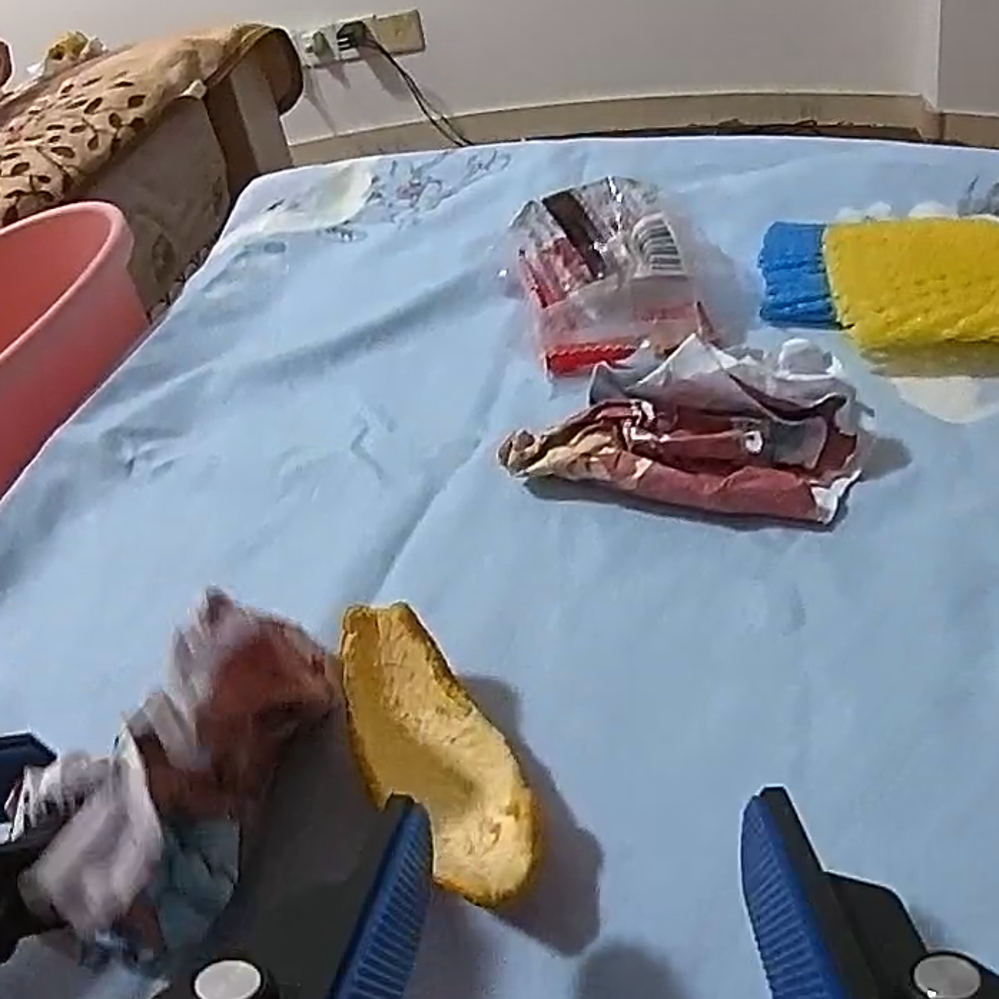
Input: If you cut the picture in two and binned the half without the flattened red wrapper, which half, right or left, did you bin?
Output: Left
Input: If the camera were level and pointing due north, would the flattened red wrapper be toward the west or east?
Output: East
Input: Suppose the picture is drawn on a screen starting at its top row. Which shows up first, the flattened red wrapper or the yellow peel?
Output: The flattened red wrapper
Input: In image coordinates where y increases downward, which object has the bigger y value: the flattened red wrapper or the yellow peel?
Output: The yellow peel
